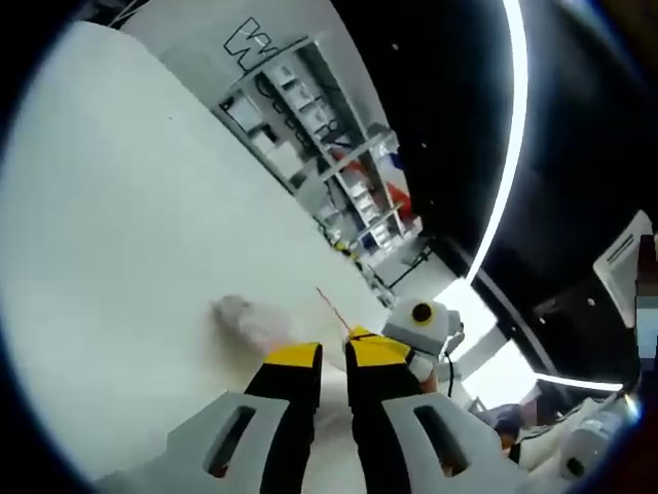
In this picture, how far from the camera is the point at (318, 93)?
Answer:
Looks like 231.0 cm.
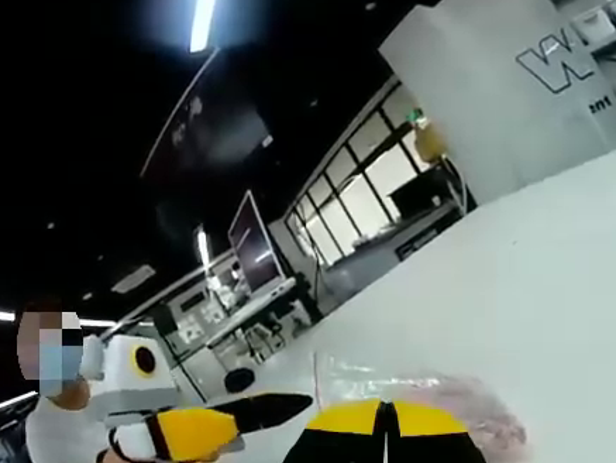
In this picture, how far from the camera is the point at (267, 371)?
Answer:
Looks like 58.0 cm.
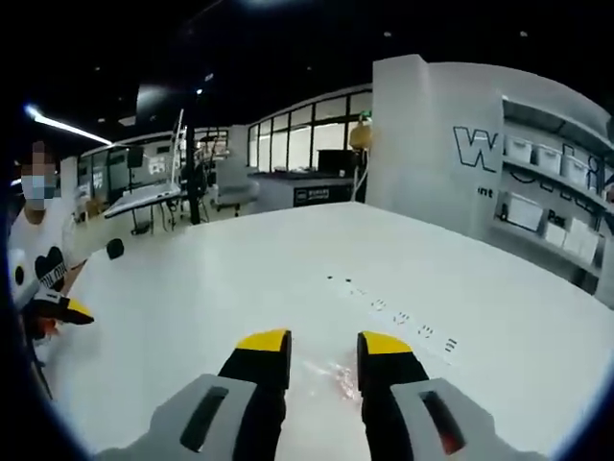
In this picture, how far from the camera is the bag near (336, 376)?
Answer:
Looks like 17.7 cm.
